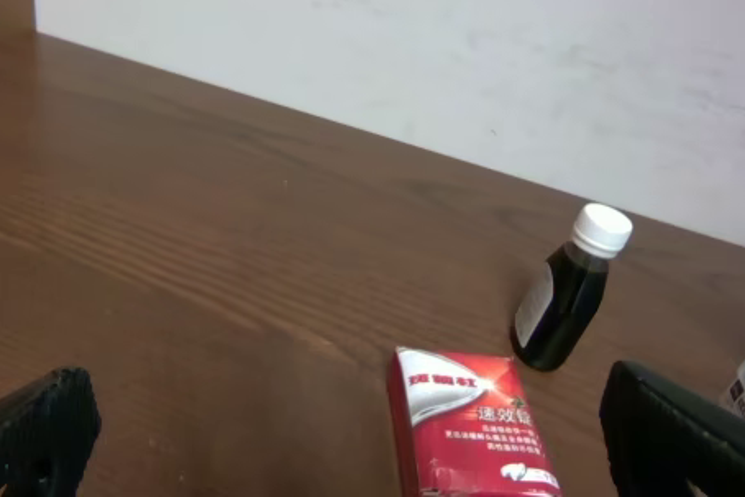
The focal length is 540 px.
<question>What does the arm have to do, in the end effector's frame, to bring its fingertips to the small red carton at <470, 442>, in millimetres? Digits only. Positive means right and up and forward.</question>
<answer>[63, -138, 104]</answer>
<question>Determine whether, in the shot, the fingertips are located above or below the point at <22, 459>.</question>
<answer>Above</answer>
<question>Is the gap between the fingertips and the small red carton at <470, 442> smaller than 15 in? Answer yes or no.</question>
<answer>Yes</answer>
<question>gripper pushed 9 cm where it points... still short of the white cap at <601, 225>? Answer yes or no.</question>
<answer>Yes</answer>
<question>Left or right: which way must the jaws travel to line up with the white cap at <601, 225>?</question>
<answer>right</answer>
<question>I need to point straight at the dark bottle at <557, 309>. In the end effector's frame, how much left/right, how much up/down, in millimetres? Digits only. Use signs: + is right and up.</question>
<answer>[138, -134]</answer>
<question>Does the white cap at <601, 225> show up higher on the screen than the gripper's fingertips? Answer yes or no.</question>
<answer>Yes</answer>
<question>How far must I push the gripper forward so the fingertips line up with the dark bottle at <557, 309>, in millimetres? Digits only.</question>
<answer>199</answer>
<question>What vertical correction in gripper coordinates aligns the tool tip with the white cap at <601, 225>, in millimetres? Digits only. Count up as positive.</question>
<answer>-75</answer>
